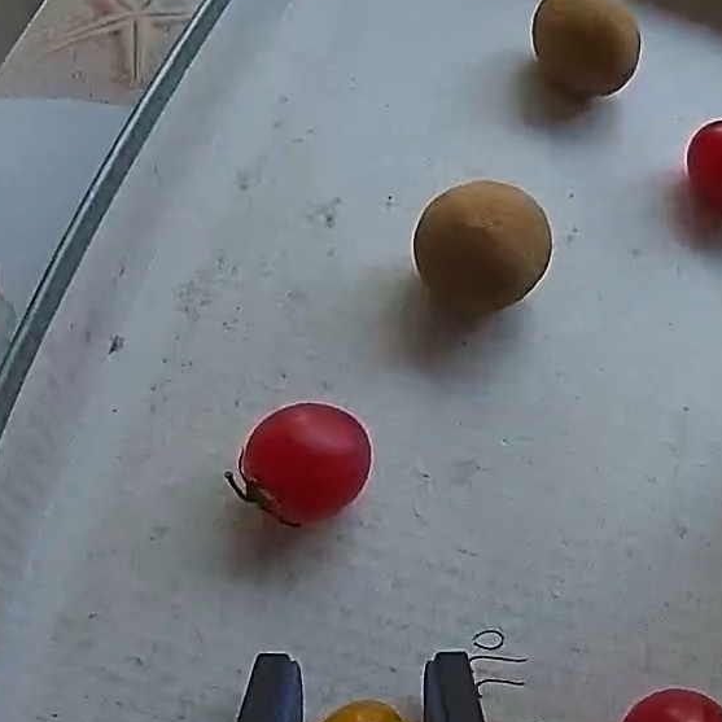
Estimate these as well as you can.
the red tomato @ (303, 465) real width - 0.020 meters
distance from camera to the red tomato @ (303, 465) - 0.126 meters
